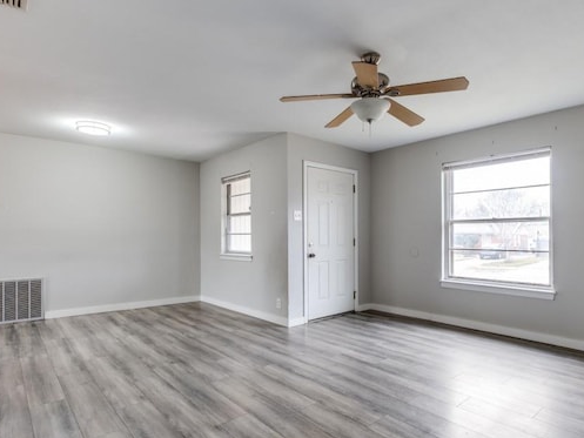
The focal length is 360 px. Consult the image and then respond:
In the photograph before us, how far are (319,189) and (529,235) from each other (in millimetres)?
2696

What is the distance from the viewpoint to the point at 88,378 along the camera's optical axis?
308 centimetres

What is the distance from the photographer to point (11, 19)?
2.48 metres

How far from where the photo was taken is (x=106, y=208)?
5877 millimetres

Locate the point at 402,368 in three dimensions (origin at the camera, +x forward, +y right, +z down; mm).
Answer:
(3062, 986, 1327)

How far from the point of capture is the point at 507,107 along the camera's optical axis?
3.63 m

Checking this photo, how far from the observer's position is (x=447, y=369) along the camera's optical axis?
2.99m

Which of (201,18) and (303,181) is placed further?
(303,181)

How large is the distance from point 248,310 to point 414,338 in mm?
2494

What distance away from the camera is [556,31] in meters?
2.32

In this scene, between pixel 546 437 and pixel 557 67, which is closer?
pixel 546 437

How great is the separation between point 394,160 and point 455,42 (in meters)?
2.91

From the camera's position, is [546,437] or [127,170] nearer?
[546,437]

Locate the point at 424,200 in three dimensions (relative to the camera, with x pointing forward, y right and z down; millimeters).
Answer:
(4918, 1883, -263)

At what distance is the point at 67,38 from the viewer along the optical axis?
2692 millimetres

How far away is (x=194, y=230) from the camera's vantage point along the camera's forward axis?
674 cm

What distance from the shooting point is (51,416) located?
2456 mm

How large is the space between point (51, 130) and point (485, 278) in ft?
19.4

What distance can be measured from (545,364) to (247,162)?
4440 mm

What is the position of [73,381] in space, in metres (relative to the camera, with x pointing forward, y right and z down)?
(3.04, -1.77, 1.33)

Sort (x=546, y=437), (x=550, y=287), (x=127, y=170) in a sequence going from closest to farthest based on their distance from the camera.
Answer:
(x=546, y=437), (x=550, y=287), (x=127, y=170)

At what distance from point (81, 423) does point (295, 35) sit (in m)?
2.90

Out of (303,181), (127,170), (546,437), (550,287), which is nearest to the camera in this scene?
(546,437)
